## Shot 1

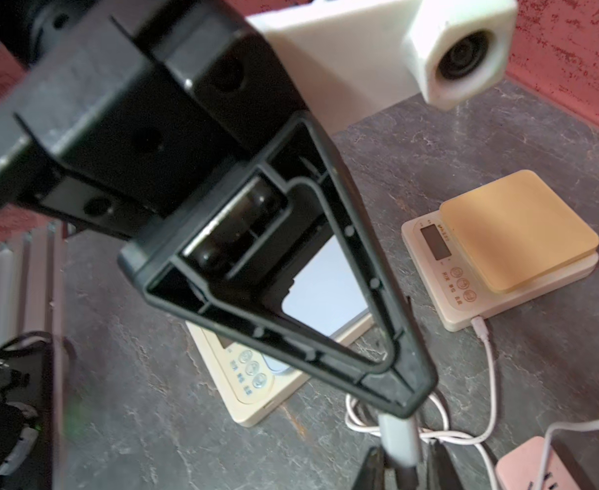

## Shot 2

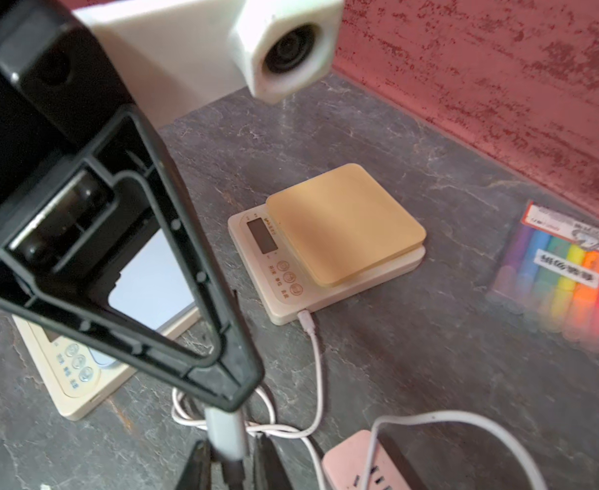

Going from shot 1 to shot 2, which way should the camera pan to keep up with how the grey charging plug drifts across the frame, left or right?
Left.
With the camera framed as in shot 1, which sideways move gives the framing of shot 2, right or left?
Right.
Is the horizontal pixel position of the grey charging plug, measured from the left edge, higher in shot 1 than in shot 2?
Yes.
